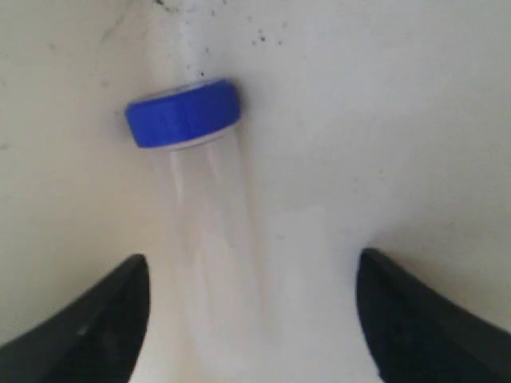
what move, relative to the hand itself, reaches the dark blue cap located at (184, 113)
(Unit: centimetres)

The dark blue cap located at (184, 113) is 1.7 cm to the left, 5.1 cm up and 0.1 cm back.

